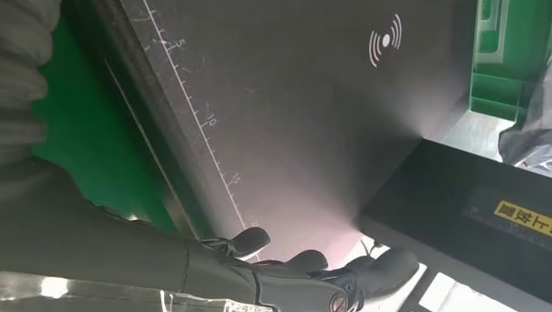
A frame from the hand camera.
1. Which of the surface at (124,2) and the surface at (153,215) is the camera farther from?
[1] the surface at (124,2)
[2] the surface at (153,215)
2
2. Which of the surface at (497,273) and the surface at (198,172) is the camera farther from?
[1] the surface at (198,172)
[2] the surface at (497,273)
2
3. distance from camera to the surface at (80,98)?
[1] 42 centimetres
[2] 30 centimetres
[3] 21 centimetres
2
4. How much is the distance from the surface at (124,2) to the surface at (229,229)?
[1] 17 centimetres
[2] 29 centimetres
1
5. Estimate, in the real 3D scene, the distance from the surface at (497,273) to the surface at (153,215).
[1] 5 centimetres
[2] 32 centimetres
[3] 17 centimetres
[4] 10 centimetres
2
